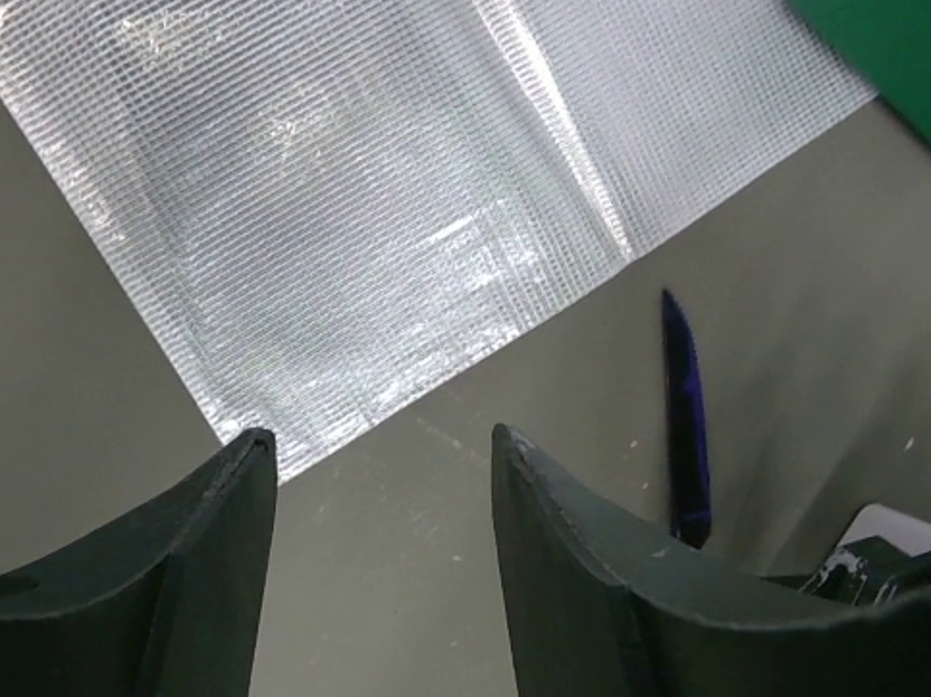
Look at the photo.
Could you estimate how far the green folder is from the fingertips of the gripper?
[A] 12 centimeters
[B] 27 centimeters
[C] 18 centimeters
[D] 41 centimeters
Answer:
[B] 27 centimeters
